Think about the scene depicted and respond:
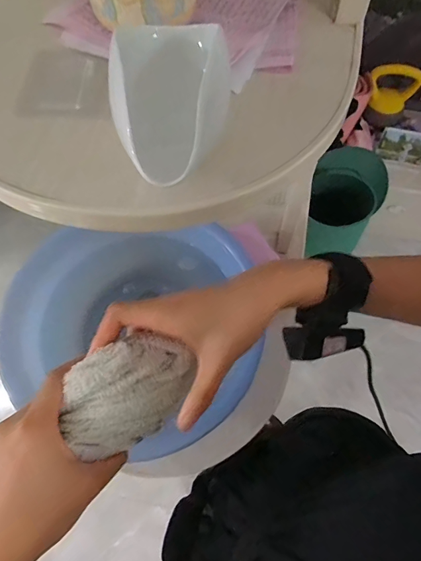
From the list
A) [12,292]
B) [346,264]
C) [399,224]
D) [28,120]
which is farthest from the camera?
[399,224]

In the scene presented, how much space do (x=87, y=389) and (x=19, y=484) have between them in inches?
2.64

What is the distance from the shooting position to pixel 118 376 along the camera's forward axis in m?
0.27

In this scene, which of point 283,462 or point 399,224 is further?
point 399,224

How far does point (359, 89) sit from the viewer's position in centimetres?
129.8

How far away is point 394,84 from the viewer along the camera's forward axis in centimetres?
134.1

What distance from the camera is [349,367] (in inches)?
53.04

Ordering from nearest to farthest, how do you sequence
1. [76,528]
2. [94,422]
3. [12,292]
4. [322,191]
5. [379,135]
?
[94,422] < [12,292] < [322,191] < [76,528] < [379,135]

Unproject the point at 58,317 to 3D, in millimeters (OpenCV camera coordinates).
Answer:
(-188, 45, 480)

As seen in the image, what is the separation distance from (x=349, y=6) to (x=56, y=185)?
0.24 meters

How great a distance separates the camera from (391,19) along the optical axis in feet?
4.15

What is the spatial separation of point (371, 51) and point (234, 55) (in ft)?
4.87

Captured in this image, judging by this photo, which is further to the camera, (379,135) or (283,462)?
(379,135)

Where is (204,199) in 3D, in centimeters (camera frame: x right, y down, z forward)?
(-0.3, -4.4, 20.6)

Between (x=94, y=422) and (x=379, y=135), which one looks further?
(x=379, y=135)

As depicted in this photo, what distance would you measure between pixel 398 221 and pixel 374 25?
71.6 cm

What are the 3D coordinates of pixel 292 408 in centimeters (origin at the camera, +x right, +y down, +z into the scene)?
(30.6, 47.8, 142.9)

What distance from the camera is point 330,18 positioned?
0.917ft

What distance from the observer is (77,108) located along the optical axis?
0.783 feet

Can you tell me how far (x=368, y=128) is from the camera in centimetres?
137.7

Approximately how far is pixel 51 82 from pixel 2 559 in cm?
29.9

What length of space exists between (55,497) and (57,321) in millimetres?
253

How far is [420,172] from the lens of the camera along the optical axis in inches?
54.74
